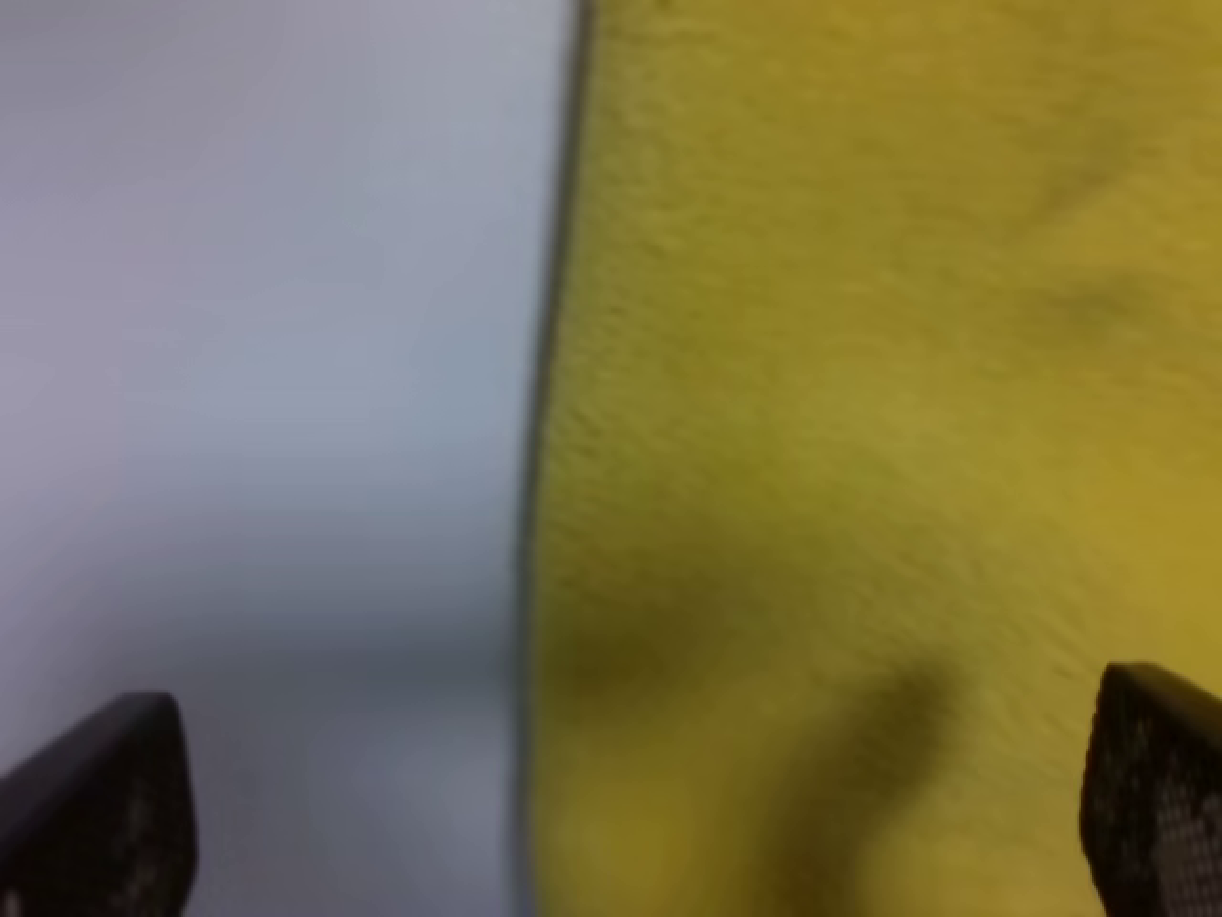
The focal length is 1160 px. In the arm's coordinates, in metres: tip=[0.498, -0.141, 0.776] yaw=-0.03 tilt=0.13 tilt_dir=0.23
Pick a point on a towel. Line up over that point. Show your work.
Towel: at (860, 438)
Where the gripper would land: (594, 602)
Offset right in the image ≈ 0.033 m
Offset up in the image ≈ 0.021 m
Image right, in the arm's axes = (cos(yaw), sin(yaw)) = (cos(-0.03), sin(-0.03)) = (1.000, -0.030)
Image up, in the arm's axes = (-sin(yaw), cos(yaw)) = (0.030, 1.000)
Move = offset right · image right + offset up · image up = 0.033 · (1.000, -0.030) + 0.021 · (0.030, 1.000) = (0.034, 0.020) m
Target = tip + move = (0.498, -0.141) + (0.034, 0.020) = (0.532, -0.121) m
Distance to move = √(0.034² + 0.020²) = 0.039 m
Lined up before moving (within 0.02 m)? 0.039 ≥ 0.02, so no
